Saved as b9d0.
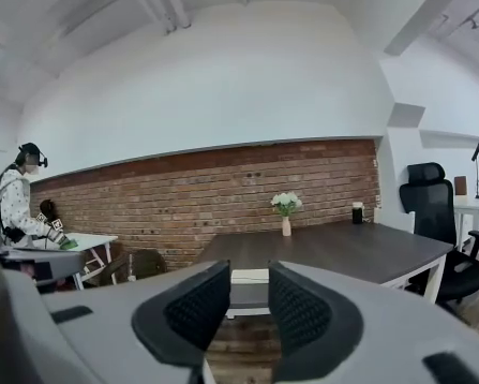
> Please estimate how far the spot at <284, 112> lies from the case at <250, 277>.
roughly 106.5 cm
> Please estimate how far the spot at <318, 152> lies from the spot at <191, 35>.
roughly 160.4 cm
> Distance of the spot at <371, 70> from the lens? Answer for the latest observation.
roughly 91.2 cm
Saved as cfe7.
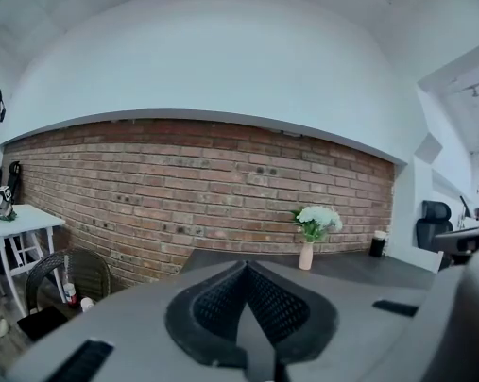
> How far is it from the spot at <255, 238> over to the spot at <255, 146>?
roughly 48.8 cm
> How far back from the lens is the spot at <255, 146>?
roughly 73.0 cm
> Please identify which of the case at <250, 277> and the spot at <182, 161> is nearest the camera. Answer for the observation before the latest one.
the case at <250, 277>
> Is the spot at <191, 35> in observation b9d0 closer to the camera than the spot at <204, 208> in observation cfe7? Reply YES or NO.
NO
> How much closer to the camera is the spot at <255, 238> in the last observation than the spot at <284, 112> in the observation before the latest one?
34.8 cm
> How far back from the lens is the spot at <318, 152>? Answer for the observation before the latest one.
roughly 118.6 cm
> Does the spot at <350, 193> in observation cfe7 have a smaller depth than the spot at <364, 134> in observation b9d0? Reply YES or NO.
YES
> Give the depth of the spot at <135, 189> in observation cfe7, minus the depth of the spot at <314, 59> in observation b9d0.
-34.0 cm
